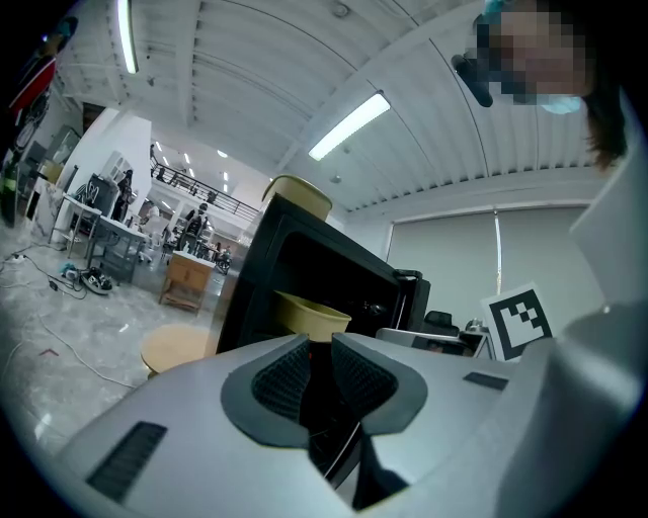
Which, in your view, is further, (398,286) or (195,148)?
(195,148)

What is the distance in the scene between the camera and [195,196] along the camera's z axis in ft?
9.88

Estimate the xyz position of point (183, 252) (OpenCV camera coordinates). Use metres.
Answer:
(-1.845, -0.079, 1.654)

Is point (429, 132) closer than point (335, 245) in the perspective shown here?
No

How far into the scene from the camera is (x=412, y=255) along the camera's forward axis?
2.19 meters

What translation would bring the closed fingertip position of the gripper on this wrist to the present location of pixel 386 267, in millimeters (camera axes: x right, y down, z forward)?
(129, -34, 196)

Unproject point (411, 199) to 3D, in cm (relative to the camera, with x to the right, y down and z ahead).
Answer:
(153.2, -99.1, 227.5)

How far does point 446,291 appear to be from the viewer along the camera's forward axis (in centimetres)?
163.8

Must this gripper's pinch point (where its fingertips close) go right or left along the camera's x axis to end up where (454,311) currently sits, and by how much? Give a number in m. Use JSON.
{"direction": "right", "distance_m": 1.630}

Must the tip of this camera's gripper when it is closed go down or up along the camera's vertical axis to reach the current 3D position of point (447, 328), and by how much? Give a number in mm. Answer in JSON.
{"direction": "down", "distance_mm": 702}

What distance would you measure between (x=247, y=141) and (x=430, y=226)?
3237 mm

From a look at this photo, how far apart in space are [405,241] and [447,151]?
58.01 inches

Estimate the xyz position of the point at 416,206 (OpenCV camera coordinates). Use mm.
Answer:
(1560, -840, 2190)

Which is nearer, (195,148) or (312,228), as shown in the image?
(312,228)

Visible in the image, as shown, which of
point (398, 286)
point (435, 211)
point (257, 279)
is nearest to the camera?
point (257, 279)

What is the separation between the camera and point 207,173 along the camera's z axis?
9.035 feet

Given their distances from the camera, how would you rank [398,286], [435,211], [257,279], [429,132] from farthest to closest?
1. [435,211]
2. [429,132]
3. [398,286]
4. [257,279]

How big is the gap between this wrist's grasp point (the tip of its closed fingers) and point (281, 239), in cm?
11.4

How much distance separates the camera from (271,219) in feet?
0.55

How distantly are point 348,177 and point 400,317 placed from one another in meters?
2.60

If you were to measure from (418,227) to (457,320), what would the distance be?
1505 mm

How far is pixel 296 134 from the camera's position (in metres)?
1.77

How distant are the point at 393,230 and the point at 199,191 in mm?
4499

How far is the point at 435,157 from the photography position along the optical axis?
1428mm

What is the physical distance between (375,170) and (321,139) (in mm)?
999

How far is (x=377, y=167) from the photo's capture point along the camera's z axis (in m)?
2.00

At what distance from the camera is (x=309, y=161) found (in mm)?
2262
